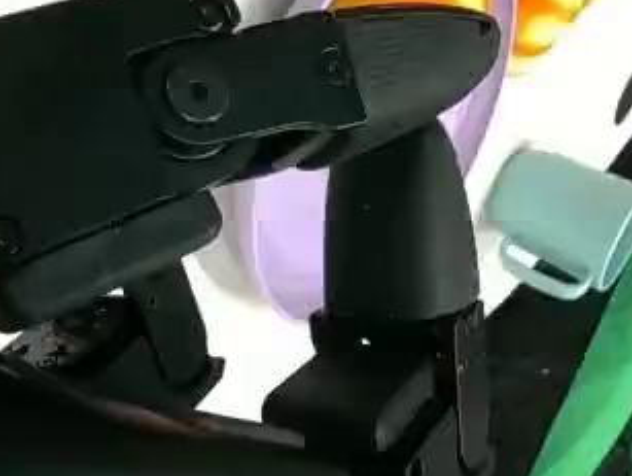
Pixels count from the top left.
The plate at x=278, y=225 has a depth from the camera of 351 mm.
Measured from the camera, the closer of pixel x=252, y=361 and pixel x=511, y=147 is pixel x=252, y=361.
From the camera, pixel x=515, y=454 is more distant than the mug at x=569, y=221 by 380 mm.
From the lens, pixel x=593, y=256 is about 534 mm away.
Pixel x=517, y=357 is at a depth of 974 mm.
